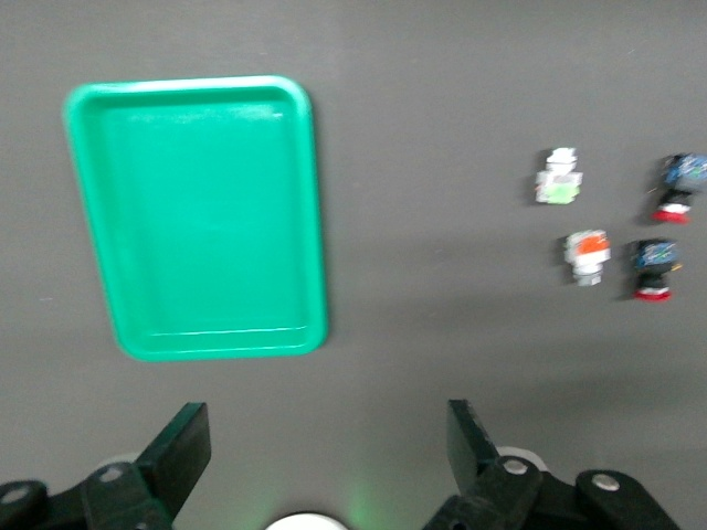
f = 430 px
The green tray seen at <315, 221> lies ahead of the gripper tips, along the gripper axis, by 342mm.
In the wrist view, the vertical jog that puts the tool tip in line with the green tray seen at <315, 221> is 89mm up.
With respect to the gripper tips, the lateral displacement of the green tray seen at <315, 221> is 38mm to the left.
